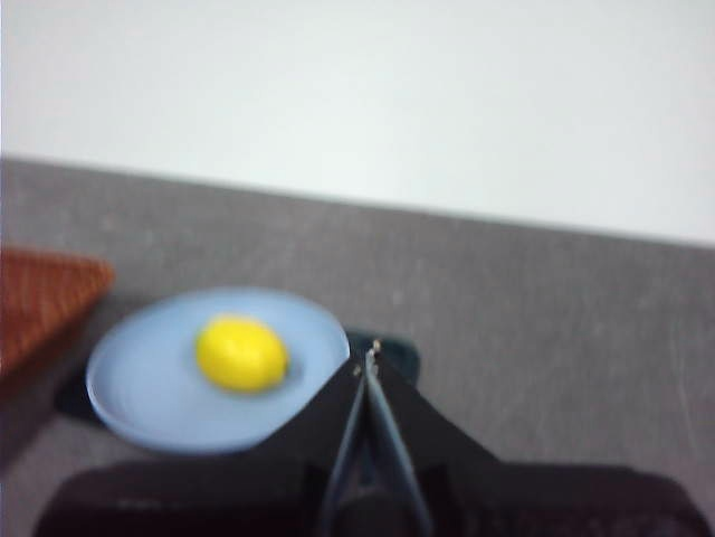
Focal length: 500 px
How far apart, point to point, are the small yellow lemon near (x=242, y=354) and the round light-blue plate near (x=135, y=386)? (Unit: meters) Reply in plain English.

The distance of the small yellow lemon near (x=242, y=354) from the round light-blue plate near (x=135, y=386) is about 0.094m.

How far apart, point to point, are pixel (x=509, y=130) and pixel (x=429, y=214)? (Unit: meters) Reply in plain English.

The distance of pixel (x=509, y=130) from pixel (x=429, y=214) is about 0.163m.

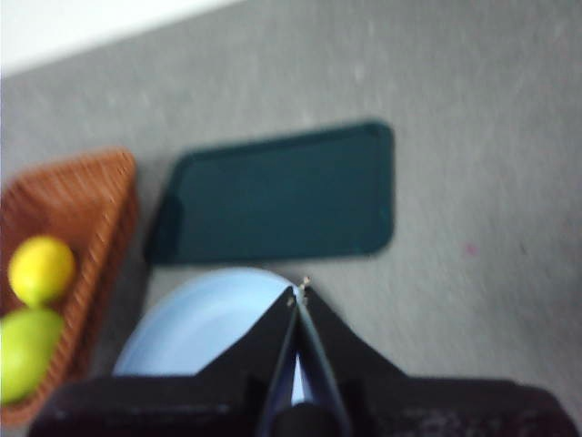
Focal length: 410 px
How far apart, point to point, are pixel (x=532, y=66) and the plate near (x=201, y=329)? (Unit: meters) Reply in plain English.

The distance of pixel (x=532, y=66) from the plate near (x=201, y=329) is about 0.405m.

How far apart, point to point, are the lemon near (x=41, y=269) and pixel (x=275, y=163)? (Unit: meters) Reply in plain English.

The distance of the lemon near (x=41, y=269) from pixel (x=275, y=163) is about 0.254m.

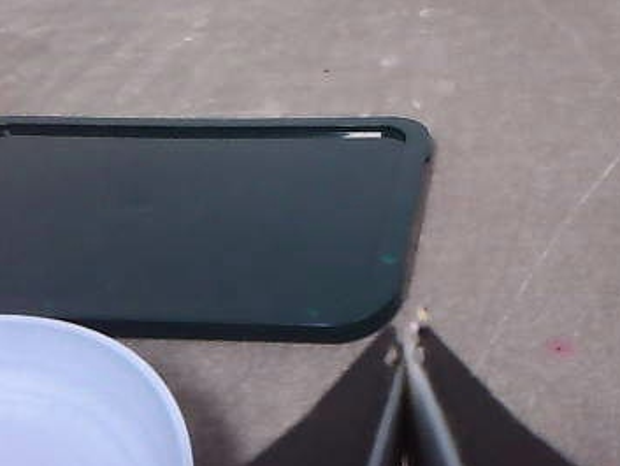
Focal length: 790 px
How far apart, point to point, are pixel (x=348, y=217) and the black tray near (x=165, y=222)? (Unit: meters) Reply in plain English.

The distance of pixel (x=348, y=217) from the black tray near (x=165, y=222) is about 0.083m.

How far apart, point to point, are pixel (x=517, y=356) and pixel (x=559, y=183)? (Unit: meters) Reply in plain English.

The distance of pixel (x=517, y=356) from pixel (x=559, y=183) is about 0.113m.

